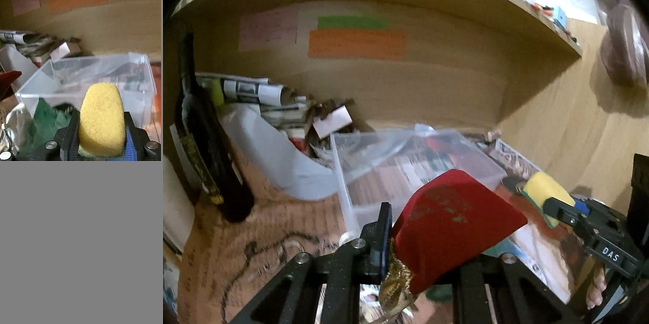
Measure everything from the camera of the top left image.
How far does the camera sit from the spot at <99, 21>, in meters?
It's about 0.428 m away.
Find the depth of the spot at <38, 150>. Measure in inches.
Roughly 2.8 in from the viewpoint.
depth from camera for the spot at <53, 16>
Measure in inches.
About 18.9 in from the camera.
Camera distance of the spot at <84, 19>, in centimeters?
Estimated at 44.2 cm.
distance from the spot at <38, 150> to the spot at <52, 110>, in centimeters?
Approximately 13.2 cm.
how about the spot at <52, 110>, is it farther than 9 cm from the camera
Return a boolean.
True
